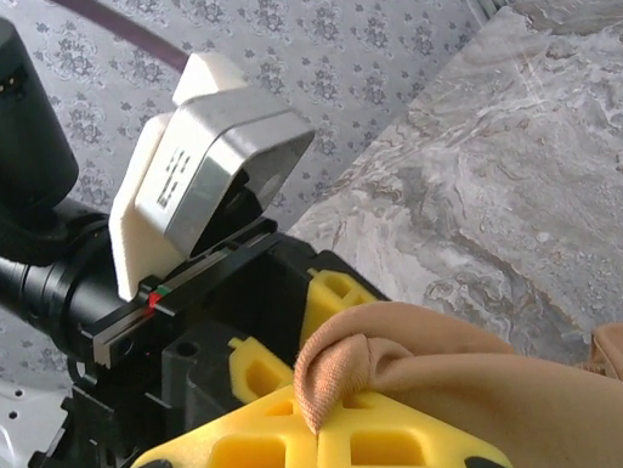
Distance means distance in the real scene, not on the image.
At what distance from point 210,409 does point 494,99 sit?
21.76 inches

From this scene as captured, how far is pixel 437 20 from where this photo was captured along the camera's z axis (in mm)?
760

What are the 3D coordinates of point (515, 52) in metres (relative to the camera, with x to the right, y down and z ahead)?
(0.264, -0.235, 0.607)

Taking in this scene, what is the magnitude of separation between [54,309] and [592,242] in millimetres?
360

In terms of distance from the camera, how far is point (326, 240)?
0.614 meters

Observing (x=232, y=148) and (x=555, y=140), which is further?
(x=555, y=140)

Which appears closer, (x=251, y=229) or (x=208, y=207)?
(x=208, y=207)

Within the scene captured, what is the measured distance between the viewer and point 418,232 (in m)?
0.502

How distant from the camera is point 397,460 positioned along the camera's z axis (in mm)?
73

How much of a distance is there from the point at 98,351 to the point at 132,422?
25 mm

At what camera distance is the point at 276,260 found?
0.180 metres

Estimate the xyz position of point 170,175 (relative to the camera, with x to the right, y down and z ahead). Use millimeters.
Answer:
(-40, -17, 134)

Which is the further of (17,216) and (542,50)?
(542,50)

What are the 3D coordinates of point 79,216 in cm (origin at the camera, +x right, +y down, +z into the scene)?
(-9.0, -0.7, 18.3)

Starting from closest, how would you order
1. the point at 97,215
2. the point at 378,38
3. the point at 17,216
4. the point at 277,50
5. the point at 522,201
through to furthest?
the point at 17,216 → the point at 97,215 → the point at 522,201 → the point at 277,50 → the point at 378,38

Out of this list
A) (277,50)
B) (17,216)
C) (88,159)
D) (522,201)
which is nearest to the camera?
(17,216)

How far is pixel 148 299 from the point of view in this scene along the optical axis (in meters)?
0.153

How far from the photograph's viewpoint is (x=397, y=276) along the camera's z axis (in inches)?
18.81

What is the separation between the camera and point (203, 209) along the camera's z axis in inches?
5.25

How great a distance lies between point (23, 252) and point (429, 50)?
29.12 inches

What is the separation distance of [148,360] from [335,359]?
0.091m

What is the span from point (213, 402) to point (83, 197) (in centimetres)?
60.7

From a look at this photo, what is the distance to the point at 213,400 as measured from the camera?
0.121 metres
